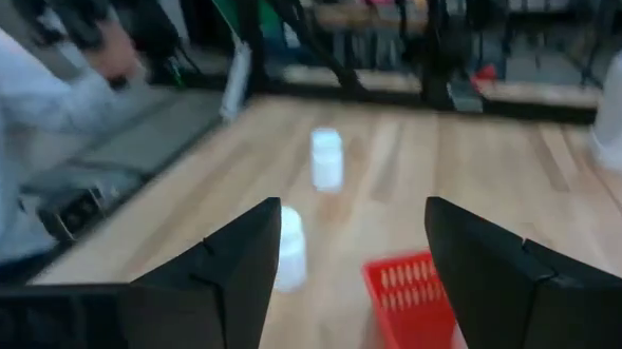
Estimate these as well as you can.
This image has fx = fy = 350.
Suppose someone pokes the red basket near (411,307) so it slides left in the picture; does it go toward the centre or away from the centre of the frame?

toward the centre

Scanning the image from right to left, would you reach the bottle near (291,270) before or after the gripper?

after

